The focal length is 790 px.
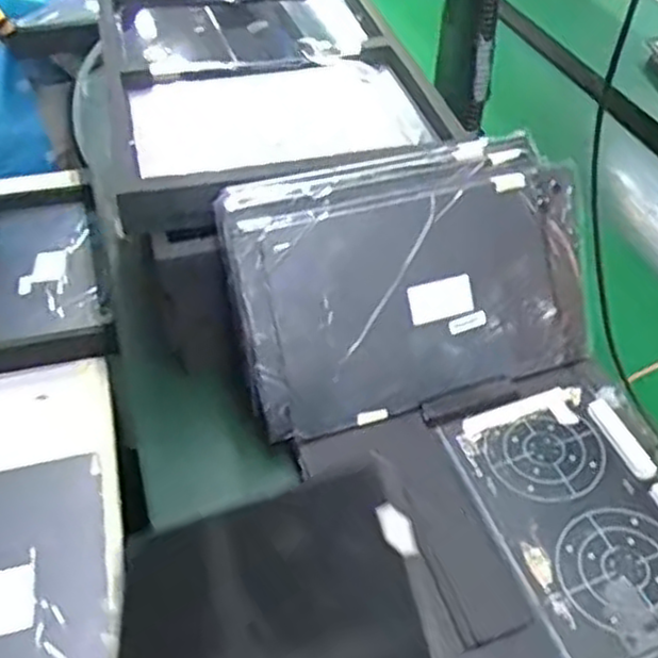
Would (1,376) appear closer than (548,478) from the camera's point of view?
No

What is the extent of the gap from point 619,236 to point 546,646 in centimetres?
40.5

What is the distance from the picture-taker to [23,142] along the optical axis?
131.1cm

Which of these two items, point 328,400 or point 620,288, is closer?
point 328,400

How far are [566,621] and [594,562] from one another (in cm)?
4.7

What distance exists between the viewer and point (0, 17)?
0.939 m

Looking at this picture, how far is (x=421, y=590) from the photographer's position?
424 millimetres

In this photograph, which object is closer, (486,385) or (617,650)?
(617,650)

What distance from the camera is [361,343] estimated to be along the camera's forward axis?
1.986 ft

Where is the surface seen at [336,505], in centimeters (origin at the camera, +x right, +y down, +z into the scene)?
(0.6, 10.1, 46.8)

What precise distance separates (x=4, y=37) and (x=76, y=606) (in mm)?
665

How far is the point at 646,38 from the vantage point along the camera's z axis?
1127mm

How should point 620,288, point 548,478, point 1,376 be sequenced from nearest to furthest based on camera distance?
1. point 548,478
2. point 620,288
3. point 1,376

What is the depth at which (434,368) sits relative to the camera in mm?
624

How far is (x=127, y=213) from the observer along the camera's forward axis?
616 millimetres

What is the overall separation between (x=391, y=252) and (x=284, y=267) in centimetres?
8.0

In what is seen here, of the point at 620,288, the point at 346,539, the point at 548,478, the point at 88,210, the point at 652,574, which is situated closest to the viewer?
the point at 346,539

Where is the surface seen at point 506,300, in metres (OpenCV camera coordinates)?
(0.143, -0.023, 0.626)

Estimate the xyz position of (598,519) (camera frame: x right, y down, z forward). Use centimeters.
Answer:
(19.1, 13.3, 55.5)

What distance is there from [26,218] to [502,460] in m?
0.705

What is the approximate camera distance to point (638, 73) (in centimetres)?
113.6

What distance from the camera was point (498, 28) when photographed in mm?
707

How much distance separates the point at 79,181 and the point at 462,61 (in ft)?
1.852
